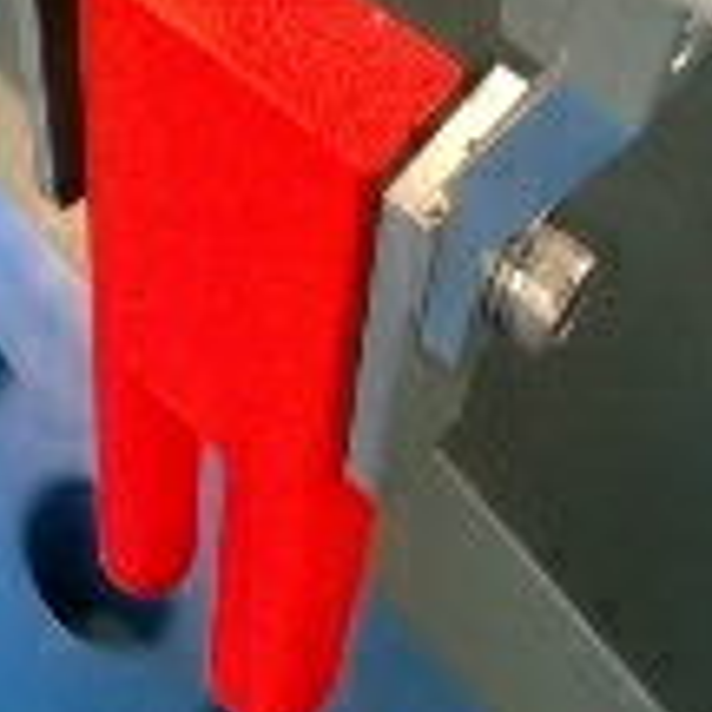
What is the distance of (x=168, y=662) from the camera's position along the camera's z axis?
0.24m

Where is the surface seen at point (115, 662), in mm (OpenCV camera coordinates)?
(-57, 54, 236)

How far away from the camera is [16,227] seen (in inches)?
11.85

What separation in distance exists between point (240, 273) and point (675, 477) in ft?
0.65

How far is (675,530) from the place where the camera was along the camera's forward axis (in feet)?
0.99

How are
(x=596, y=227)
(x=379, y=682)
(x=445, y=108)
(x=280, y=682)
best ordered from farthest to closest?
1. (x=596, y=227)
2. (x=379, y=682)
3. (x=280, y=682)
4. (x=445, y=108)

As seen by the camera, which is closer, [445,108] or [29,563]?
[445,108]

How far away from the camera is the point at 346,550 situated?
0.498 ft

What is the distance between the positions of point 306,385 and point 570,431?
19.9cm

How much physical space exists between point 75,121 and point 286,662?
6.9cm

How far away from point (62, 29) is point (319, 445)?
53 mm

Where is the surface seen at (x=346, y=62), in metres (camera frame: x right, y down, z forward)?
(-0.002, -0.025, 0.122)

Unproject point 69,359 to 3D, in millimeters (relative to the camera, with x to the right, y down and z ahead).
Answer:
(-79, 0, 279)

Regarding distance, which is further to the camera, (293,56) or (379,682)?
(379,682)

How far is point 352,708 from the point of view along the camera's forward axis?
0.24 metres

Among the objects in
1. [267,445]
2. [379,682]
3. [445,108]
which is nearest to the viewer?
[445,108]

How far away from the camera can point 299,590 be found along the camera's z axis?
0.495 feet

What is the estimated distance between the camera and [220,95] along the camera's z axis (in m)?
0.12

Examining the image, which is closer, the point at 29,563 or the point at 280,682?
the point at 280,682

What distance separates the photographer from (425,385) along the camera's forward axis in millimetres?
125

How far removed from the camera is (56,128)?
13.8 cm

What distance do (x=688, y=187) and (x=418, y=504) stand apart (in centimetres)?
10.6

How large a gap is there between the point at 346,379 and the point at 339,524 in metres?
0.02
